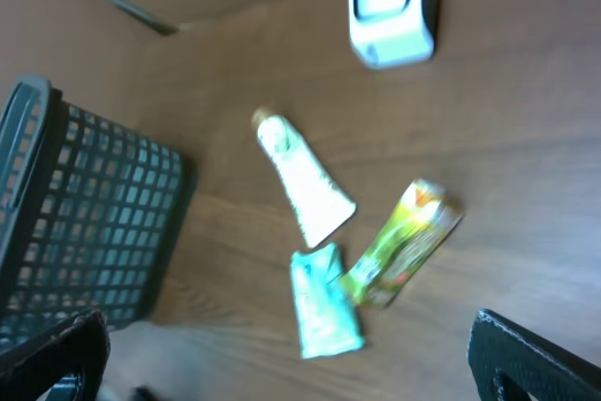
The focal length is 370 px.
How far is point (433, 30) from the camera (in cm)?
42.3
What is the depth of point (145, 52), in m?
1.004
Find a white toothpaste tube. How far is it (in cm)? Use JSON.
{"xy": [325, 206], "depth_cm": 46.7}
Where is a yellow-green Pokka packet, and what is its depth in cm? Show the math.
Location: (426, 216)
Edge pixels: (356, 303), (444, 190)
Span in pixels = √((444 − 356)² + (303 − 190)²) = 143 px
Physical span ≈ 13.8 cm
Distance = focal length × physical span / span in pixels = 370 × 13.8 / 143 = 35.7 cm
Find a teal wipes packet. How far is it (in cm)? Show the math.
Location: (327, 318)
Edge pixels: (310, 254), (334, 354)
Span in pixels = √((334 − 310)² + (354 − 254)²) = 103 px
Physical span ≈ 11.5 cm
Distance = focal length × physical span / span in pixels = 370 × 11.5 / 103 = 41.3 cm
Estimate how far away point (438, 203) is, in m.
0.340
